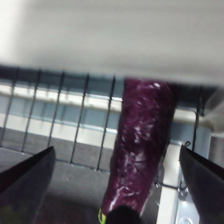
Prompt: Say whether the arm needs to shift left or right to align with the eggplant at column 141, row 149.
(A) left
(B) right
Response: (B) right

